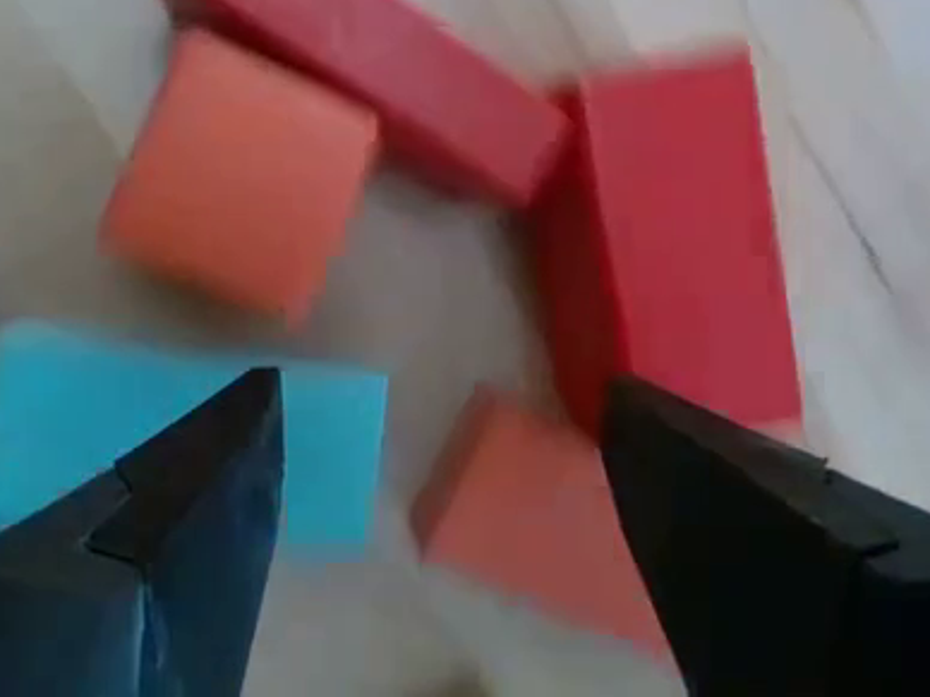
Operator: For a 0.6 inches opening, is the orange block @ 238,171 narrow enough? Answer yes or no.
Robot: No
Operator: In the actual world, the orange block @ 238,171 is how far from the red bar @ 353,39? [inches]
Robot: Around 0.9 inches.
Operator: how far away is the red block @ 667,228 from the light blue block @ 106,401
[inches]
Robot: Just about 3.5 inches.
